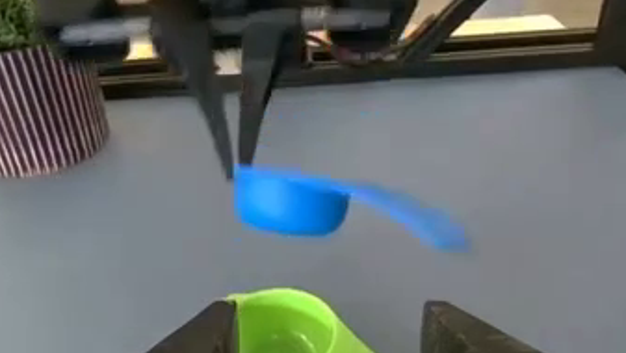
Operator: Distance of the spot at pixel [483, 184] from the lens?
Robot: Approximately 48.7 centimeters.
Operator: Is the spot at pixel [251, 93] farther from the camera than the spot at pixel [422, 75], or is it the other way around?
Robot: The spot at pixel [422, 75].
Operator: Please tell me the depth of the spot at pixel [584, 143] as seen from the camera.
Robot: Approximately 53.5 centimeters.
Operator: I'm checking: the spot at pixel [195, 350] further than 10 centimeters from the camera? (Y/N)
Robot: N.
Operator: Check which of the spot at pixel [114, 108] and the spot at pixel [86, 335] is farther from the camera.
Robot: The spot at pixel [114, 108].
